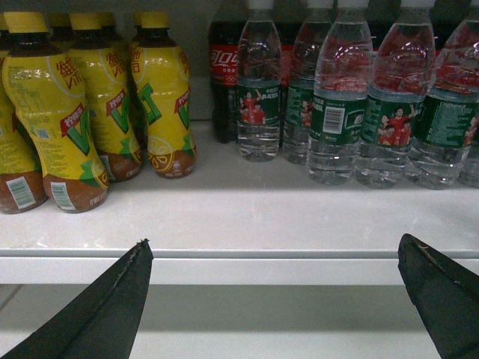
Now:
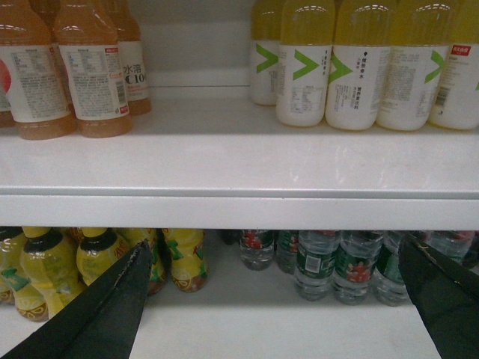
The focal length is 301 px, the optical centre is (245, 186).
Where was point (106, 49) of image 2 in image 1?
out of view
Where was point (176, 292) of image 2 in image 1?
[154, 178]
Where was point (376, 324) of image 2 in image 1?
[418, 204]
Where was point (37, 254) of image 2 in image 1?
out of view
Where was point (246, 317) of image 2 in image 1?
[244, 199]
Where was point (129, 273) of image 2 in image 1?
on the gripper
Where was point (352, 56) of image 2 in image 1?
out of view
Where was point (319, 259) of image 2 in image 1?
[342, 111]
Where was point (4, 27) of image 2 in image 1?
out of view
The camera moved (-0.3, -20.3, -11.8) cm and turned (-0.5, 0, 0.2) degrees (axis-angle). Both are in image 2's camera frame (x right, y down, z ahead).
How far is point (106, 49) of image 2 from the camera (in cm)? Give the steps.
In image 1: out of view, so can't triangulate
Depth ≈ 33.6 cm
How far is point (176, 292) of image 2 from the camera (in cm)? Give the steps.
In image 1: (154, 178)
Lens distortion: small
With the camera's turn undone = (154, 178) rotated by (0.5, 0, -0.2) degrees = (154, 176)
Parallax in y = 176 - 292 = -116 px
Pixels from centre = 176 - 186 = -10 px
Depth = (focal length · move down - pixels from centre · move ahead) / parallax = (301 · (-20.3) - (-10) · (-11.8)) / (-116) = (-6110.3 - 118) / (-116) = -6228.3 / (-116) = 53.7 cm
